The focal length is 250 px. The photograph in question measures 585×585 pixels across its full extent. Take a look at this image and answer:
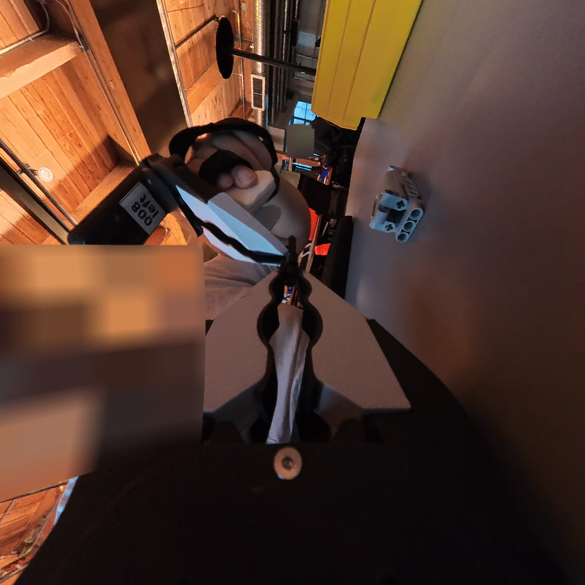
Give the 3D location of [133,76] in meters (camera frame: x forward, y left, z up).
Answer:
(2.434, 1.579, 2.147)

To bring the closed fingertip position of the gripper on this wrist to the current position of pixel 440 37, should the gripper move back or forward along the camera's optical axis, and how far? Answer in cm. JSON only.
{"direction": "forward", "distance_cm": 3.2}

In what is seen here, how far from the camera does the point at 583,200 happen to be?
58 mm

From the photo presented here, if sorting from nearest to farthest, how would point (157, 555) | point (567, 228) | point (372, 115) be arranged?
point (157, 555), point (567, 228), point (372, 115)

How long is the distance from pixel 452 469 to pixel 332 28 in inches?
16.63

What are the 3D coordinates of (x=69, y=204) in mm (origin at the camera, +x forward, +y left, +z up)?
(2735, 2483, 979)

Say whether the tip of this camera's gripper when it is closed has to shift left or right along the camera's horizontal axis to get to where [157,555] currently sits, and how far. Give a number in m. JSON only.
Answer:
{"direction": "left", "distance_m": 0.020}

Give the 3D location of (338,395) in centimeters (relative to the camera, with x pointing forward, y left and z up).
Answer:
(6.7, -1.3, -2.8)

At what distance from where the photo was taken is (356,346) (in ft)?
0.27

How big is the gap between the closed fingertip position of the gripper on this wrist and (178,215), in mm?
147

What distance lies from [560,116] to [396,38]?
0.34 m

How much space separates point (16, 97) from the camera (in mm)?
2076

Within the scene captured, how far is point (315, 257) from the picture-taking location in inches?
89.70

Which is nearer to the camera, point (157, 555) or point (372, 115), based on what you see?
point (157, 555)

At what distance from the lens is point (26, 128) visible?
86.39 inches

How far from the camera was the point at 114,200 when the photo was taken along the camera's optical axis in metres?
0.21

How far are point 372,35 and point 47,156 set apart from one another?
11.256ft

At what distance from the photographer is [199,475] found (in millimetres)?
49

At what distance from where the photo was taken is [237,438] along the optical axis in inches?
2.27

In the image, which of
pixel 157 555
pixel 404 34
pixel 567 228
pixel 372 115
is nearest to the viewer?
pixel 157 555

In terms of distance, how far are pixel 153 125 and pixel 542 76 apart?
12.224 feet

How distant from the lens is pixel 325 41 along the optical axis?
30.1cm

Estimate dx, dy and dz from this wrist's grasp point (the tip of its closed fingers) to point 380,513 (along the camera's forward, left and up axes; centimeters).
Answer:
(-11.0, -1.7, -5.2)

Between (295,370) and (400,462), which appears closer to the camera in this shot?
(400,462)

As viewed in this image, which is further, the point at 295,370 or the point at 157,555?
the point at 295,370

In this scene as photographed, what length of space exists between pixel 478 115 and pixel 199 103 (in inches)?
215.56

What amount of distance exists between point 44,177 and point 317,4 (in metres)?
6.17
